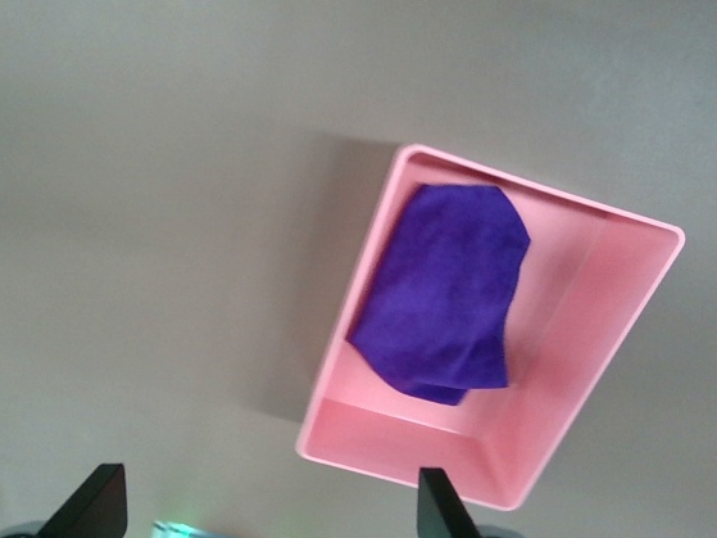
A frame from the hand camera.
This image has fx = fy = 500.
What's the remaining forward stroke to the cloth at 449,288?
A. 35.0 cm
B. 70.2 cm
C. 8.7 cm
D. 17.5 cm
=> A
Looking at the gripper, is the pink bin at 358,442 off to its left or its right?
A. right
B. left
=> A
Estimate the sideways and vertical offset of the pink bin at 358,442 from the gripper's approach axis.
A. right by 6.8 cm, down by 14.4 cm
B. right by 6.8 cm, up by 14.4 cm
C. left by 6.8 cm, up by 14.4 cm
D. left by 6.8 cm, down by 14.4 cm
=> A
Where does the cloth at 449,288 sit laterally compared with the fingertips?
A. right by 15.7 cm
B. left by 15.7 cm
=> A
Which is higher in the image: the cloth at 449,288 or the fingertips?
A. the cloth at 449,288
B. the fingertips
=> A
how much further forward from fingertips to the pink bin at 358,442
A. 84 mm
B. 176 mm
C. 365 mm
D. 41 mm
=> C
